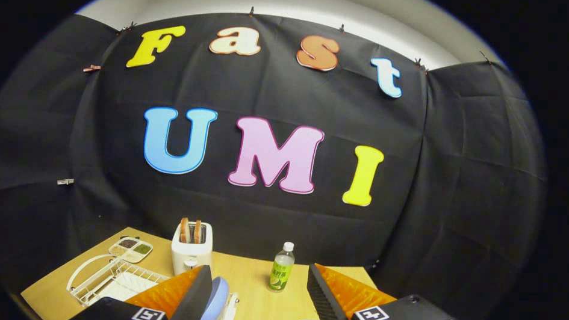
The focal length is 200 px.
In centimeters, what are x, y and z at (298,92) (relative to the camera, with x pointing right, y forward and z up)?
(6.5, 81.8, 33.8)

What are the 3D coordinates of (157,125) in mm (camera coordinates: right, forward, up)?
(-543, 726, 198)

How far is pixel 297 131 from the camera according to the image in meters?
0.817

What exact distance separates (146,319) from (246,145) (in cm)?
76.7

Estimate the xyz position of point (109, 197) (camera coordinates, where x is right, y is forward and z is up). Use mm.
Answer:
(-861, 676, -172)

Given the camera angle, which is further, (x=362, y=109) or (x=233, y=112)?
(x=362, y=109)

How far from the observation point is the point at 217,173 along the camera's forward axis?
2.517 feet

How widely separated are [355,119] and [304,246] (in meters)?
0.717

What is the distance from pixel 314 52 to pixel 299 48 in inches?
2.89

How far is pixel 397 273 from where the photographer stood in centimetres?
75.9

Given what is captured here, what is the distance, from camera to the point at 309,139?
82.5 centimetres

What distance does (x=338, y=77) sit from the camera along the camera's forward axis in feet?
2.796

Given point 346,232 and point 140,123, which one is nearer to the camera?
point 140,123

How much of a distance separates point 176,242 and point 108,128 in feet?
2.525

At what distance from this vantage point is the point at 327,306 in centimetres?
7.6

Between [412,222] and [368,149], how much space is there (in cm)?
50.7

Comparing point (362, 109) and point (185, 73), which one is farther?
point (362, 109)

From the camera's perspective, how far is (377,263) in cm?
90.5

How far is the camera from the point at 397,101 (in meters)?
0.906

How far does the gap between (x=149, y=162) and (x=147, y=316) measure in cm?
86.6

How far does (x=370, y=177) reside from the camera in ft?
2.870
